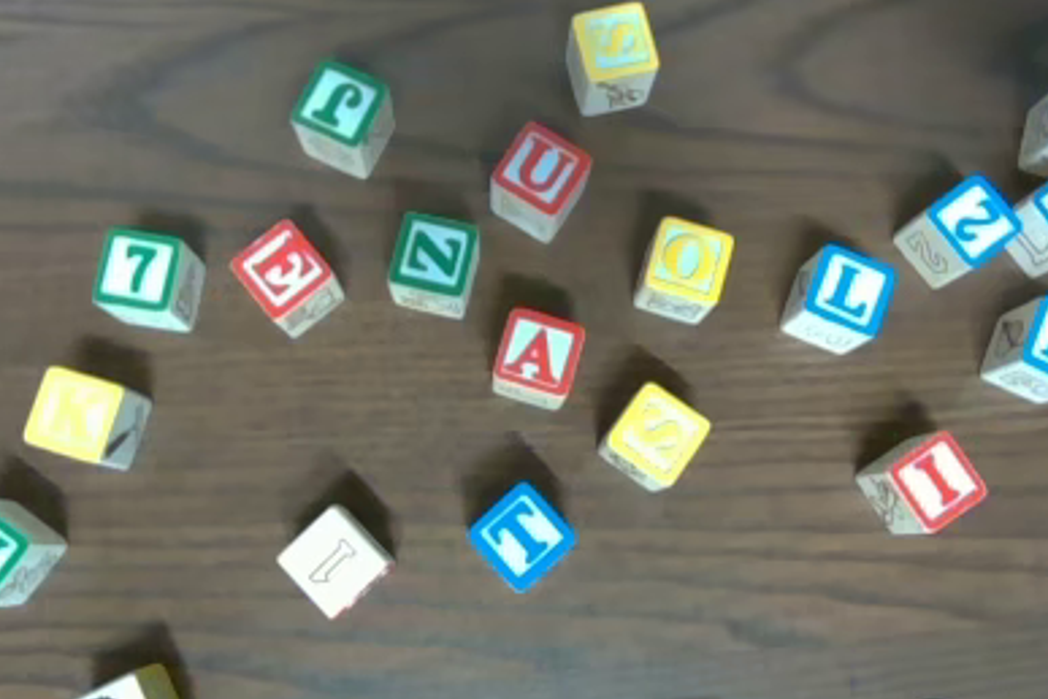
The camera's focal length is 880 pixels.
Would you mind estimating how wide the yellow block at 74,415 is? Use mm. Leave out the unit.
30

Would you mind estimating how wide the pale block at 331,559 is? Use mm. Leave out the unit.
31

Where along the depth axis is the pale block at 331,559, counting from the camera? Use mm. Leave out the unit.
323

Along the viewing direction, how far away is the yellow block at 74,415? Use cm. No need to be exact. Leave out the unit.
33

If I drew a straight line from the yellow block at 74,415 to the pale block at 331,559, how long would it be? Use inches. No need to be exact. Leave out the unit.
4

